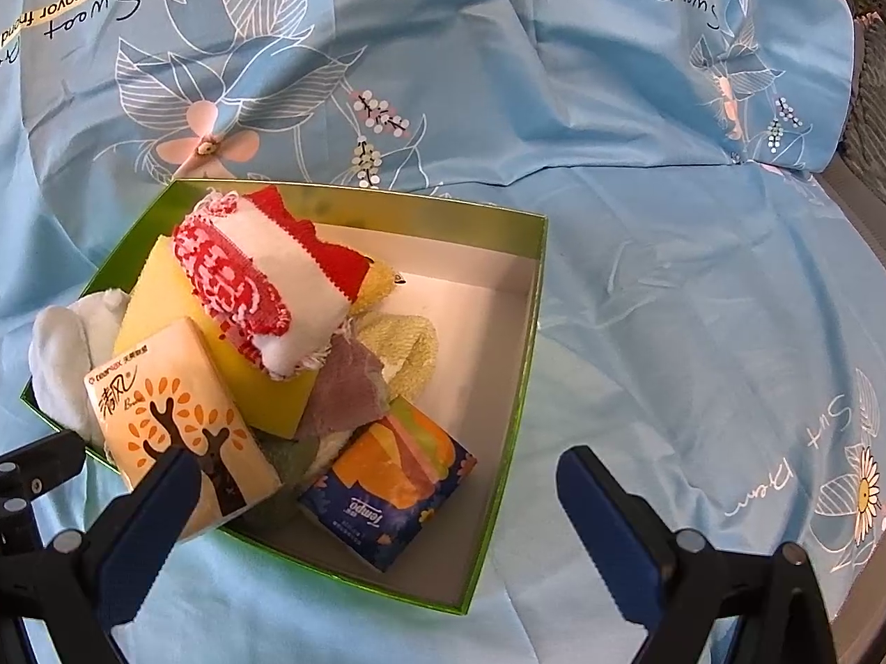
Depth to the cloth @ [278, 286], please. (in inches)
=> 5 inches
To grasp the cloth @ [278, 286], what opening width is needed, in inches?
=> 2 inches
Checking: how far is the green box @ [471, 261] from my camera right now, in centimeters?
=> 27 centimeters
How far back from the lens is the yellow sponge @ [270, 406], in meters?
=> 0.16 meters
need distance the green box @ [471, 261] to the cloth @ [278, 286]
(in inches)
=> 6 inches
